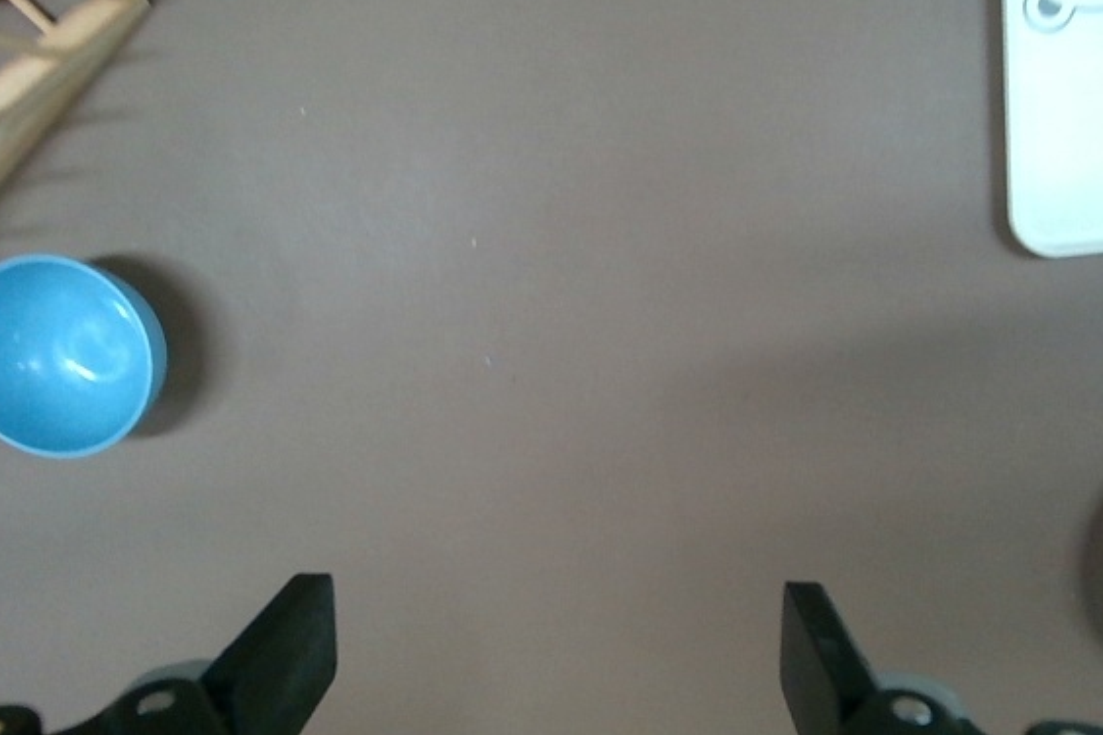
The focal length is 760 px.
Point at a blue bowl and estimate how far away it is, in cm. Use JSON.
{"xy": [67, 338], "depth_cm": 53.4}
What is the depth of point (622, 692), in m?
0.588
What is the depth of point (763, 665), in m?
0.586
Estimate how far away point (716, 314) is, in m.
0.548
